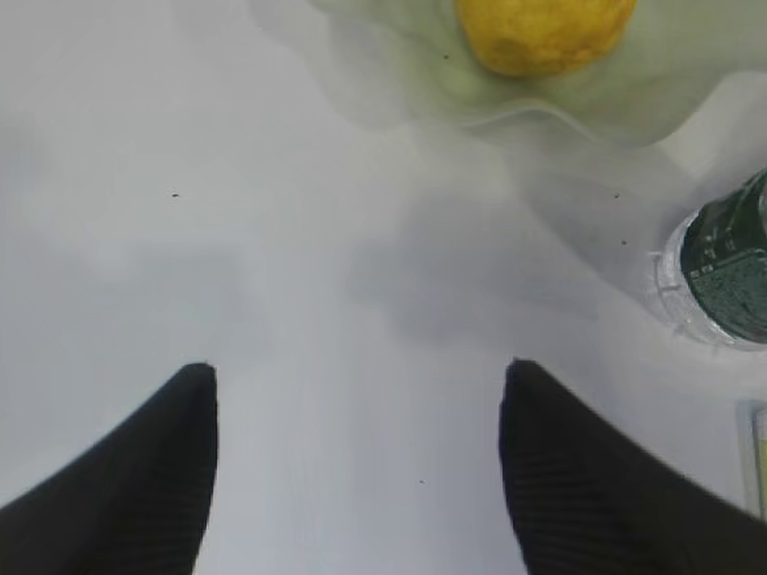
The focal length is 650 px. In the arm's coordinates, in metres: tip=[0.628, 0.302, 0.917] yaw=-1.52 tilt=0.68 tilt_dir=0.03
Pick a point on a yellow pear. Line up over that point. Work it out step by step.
Yellow pear: at (542, 3)
Where the gripper would land: (350, 429)
Offset right in the picture ≈ 0.073 m
Offset up in the picture ≈ 0.158 m
Picture right, in the arm's axes = (cos(yaw), sin(yaw)) = (cos(-1.52), sin(-1.52)) = (0.051, -0.999)
Picture up, in the arm's axes = (-sin(yaw), cos(yaw)) = (0.999, 0.051)
Move = offset right × picture right + offset up × picture up = 0.073 × (0.051, -0.999) + 0.158 × (0.999, 0.051) = (0.162, -0.065) m
Goal = tip + move = (0.628, 0.302) + (0.162, -0.065) = (0.790, 0.237) m
Length of the move = √(0.162² + (-0.065)²) = 0.175 m
Already lined up (within 0.02 m)? 0.175 ≥ 0.02, so no
